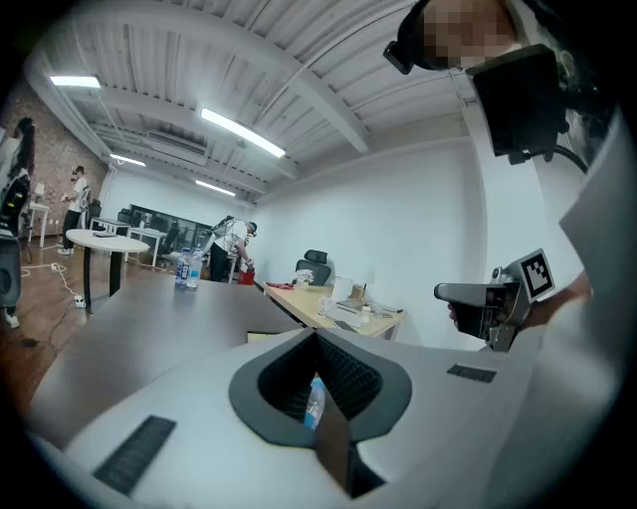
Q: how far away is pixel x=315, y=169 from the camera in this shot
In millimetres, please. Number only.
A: 2810
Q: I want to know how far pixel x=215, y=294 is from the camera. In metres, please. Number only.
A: 0.749
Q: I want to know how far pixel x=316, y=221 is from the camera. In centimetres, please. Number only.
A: 260.8
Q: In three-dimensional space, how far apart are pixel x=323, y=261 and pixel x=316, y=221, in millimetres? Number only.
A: 874
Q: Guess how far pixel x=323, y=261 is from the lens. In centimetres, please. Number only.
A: 207.9
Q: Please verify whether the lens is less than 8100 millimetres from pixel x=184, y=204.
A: yes
